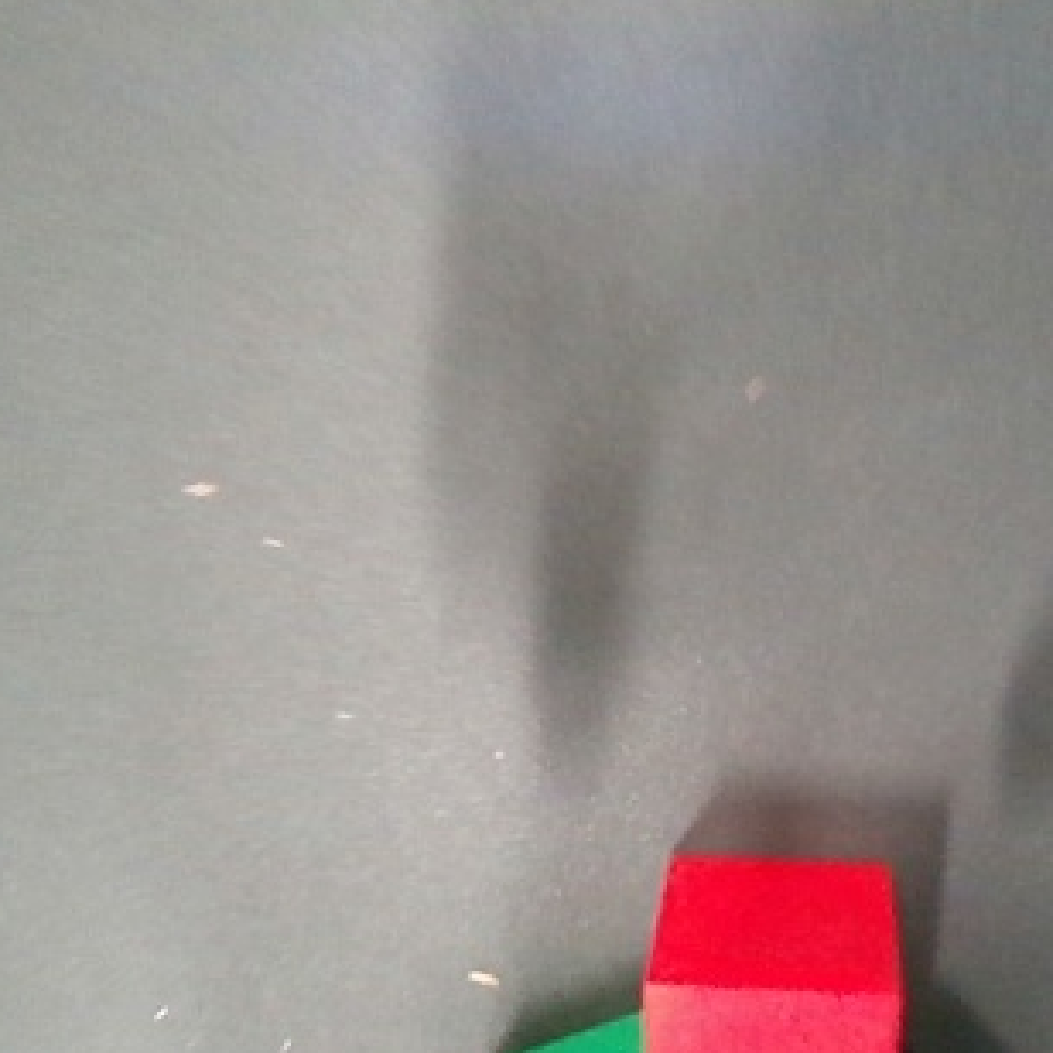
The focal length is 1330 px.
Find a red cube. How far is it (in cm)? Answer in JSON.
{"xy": [777, 955], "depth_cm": 17.3}
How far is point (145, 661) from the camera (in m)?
0.198
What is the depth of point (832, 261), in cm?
16.9
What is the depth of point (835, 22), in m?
0.158
